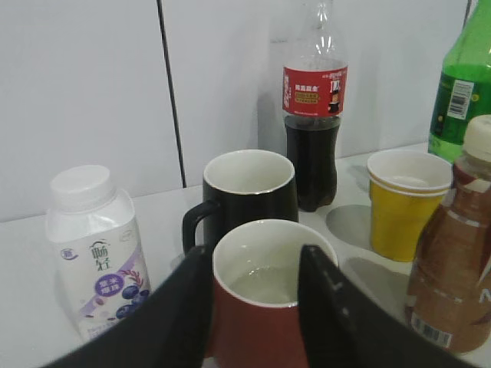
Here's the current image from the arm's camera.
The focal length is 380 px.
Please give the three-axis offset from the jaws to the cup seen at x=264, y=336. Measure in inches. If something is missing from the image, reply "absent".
right by 0.3in, down by 2.9in, forward by 2.0in
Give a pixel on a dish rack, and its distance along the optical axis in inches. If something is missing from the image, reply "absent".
absent
